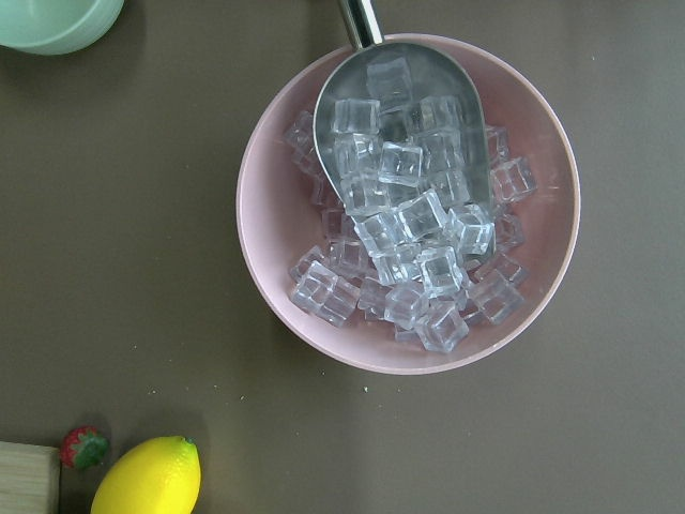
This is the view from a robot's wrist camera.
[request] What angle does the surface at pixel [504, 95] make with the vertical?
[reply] About 13°
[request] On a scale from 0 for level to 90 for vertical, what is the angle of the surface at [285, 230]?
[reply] About 71°
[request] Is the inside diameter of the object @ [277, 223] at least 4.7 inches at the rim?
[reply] Yes
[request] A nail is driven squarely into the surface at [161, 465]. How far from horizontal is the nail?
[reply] About 48°
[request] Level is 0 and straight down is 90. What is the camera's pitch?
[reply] About 84°
